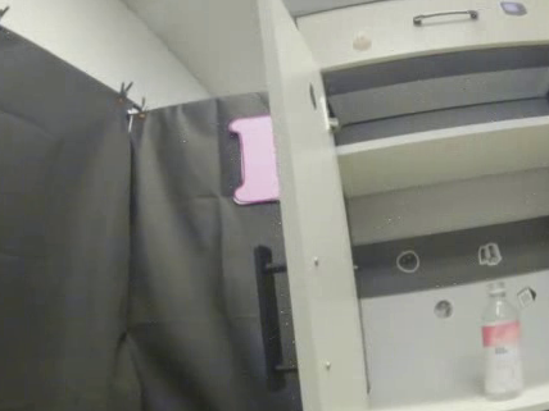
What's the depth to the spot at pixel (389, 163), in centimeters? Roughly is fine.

The spot at pixel (389, 163) sits about 69cm away.

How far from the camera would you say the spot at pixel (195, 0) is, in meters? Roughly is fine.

Its depth is about 2.46m.

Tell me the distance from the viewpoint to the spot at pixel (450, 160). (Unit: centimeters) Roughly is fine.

Close to 69cm.

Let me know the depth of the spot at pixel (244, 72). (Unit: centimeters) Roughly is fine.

333cm or so.

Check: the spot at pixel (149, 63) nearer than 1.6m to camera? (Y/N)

N

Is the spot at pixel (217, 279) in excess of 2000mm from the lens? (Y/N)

N

